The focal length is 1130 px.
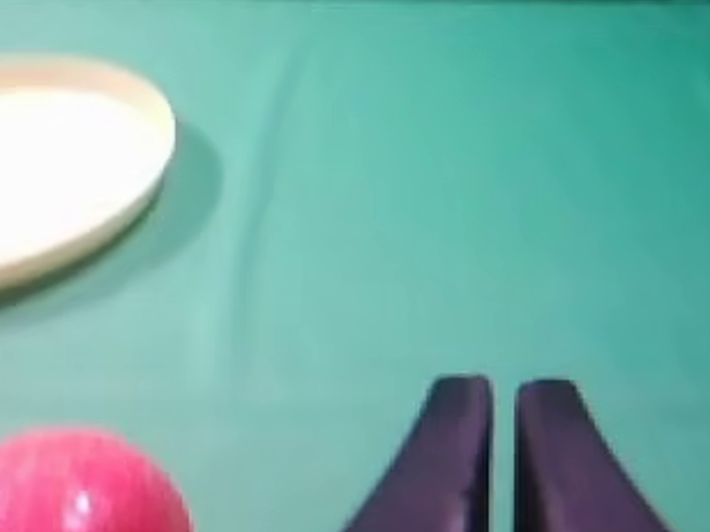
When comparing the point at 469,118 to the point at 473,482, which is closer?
the point at 473,482

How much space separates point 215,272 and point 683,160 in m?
0.219

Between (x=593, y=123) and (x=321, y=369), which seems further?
(x=593, y=123)

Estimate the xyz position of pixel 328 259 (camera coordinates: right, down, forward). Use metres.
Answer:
(-0.010, -0.003, 0.458)

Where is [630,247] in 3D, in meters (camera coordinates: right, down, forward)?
(0.110, -0.007, 0.450)

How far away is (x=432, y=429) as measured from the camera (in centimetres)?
10.5

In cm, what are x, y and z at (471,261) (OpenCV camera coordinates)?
(4.6, -0.2, 44.9)

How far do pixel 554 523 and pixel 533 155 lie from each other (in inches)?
17.64

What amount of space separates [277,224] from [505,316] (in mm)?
116

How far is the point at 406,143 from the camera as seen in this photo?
1.787ft

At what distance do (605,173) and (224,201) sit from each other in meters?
0.169

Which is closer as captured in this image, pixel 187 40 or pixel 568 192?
pixel 568 192

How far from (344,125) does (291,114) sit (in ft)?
0.111

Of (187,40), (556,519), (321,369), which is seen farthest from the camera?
(187,40)

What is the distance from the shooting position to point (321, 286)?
1.445 feet

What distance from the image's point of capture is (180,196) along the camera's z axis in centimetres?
51.2

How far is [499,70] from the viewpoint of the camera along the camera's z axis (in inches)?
24.38

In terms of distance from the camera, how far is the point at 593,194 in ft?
1.606

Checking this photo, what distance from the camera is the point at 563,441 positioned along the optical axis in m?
0.101

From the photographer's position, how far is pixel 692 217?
467mm

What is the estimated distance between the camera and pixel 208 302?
437mm

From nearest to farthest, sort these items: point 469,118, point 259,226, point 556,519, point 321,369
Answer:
point 556,519 → point 321,369 → point 259,226 → point 469,118
